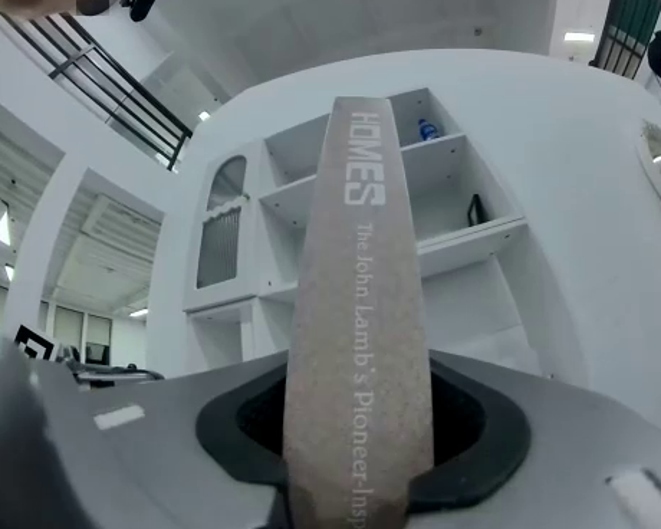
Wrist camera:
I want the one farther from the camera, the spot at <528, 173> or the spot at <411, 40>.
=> The spot at <411, 40>
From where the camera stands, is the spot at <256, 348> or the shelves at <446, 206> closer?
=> The spot at <256, 348>
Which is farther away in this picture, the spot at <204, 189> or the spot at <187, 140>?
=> The spot at <187, 140>
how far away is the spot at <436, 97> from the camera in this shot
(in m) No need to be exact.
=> Roughly 0.58 m
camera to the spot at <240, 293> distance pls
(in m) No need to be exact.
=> Roughly 0.57 m
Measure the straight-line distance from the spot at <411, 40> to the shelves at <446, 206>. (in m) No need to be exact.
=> Roughly 4.74 m
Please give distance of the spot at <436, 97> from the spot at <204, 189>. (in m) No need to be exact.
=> Roughly 0.97 m
